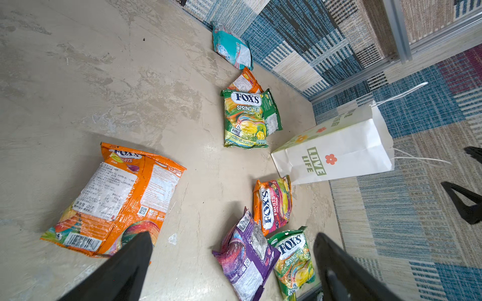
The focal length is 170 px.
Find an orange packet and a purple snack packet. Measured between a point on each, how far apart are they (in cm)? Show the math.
Orange packet: pixel (119, 207), depth ~ 22.3 cm
Purple snack packet: pixel (246, 257), depth ~ 33.2 cm
Offset across the image ~ 22.0 cm
Depth offset = 33.2 - 22.3 = 10.9 cm
Total distance = sqrt(offset across the image**2 + depth offset**2) = sqrt(22.0**2 + 10.9**2) = 24.6 cm
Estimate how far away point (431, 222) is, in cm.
57.1
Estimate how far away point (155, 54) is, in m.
0.37
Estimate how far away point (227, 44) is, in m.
0.49
